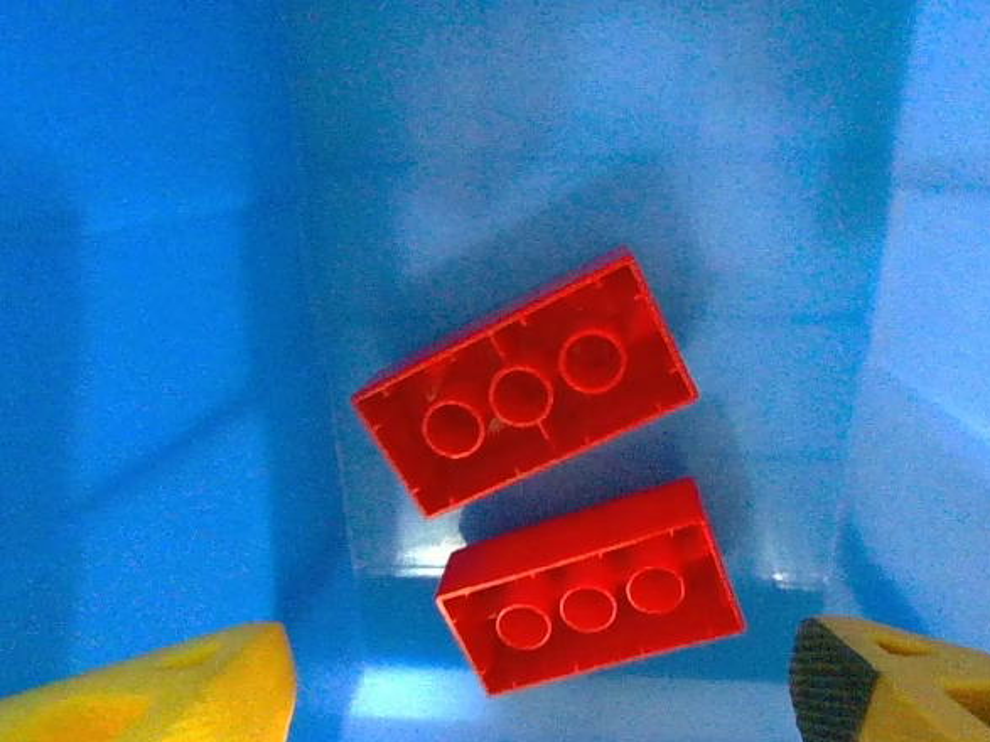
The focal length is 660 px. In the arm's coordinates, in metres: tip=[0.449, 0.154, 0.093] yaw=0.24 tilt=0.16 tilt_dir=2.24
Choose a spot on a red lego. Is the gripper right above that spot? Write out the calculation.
Red lego: pixel (613, 582)
Where the gripper would land: (560, 458)
Gap right in the picture ≈ 0.013 m
Gap up in the picture ≈ -0.023 m
Picture right, in the arm's axes = (cos(yaw), sin(yaw)) = (cos(0.24), sin(0.24)) = (0.971, 0.238)
Picture up, in the arm's axes = (-sin(yaw), cos(yaw)) = (-0.238, 0.971)
Move = gap right × picture right + gap up × picture up = 0.013 × (0.971, 0.238) + (-0.023) × (-0.238, 0.971) = (0.018, -0.019) m
New position = tip + move = (0.449, 0.154) + (0.018, -0.019) = (0.467, 0.135) m
Distance to move = √(0.018² + (-0.019)²) = 0.026 m
Lined up (within 0.02 m)? 0.026 ≥ 0.02, so no
